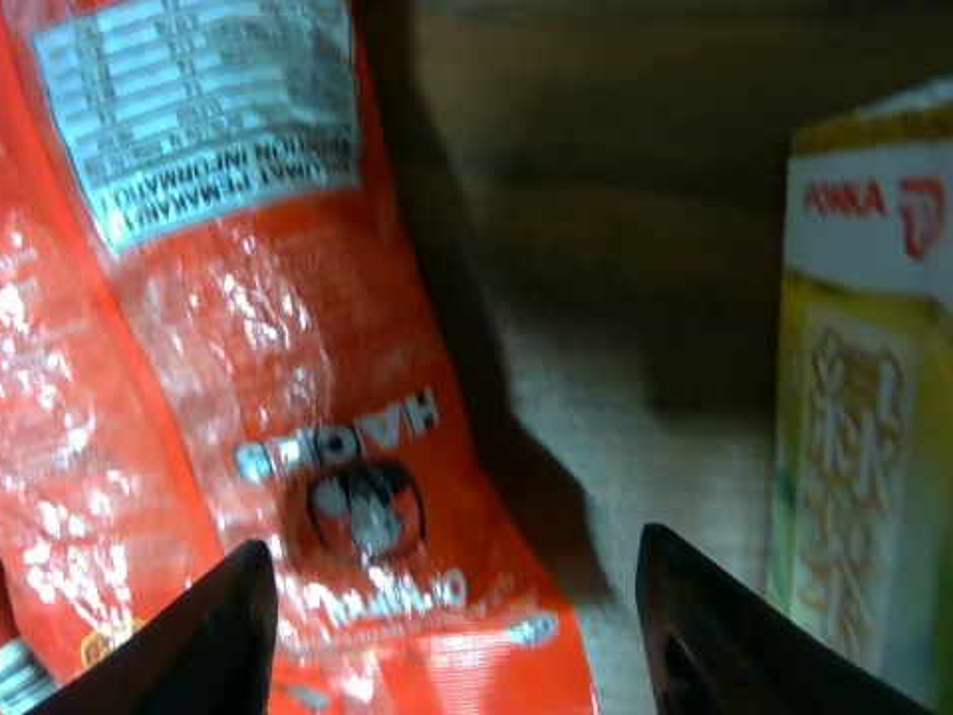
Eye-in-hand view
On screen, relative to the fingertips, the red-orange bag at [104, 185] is higher.
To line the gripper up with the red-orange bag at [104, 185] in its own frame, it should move 5 centimeters left and 5 centimeters up.
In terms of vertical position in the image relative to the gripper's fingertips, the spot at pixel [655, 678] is further down.
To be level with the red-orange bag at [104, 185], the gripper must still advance 2 centimeters.
